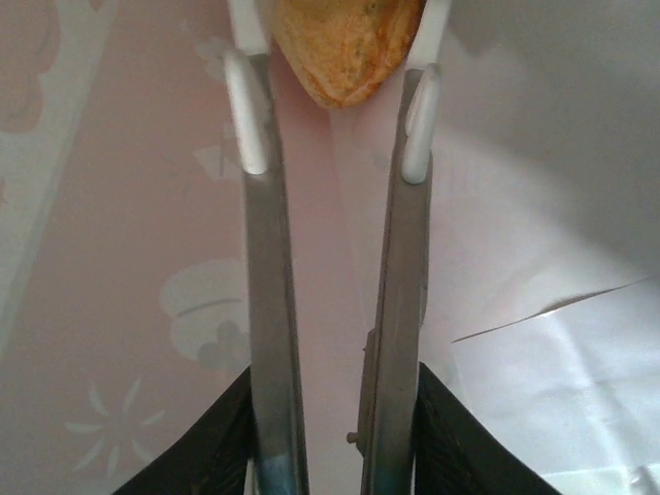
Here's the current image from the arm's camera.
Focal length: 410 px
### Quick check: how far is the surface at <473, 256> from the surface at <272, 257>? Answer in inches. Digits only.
5

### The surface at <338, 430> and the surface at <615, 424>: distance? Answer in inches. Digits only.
6

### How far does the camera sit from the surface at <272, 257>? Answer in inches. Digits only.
3

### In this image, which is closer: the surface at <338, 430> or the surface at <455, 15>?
surface at <455, 15>

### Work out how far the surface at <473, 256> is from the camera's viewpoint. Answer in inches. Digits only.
7

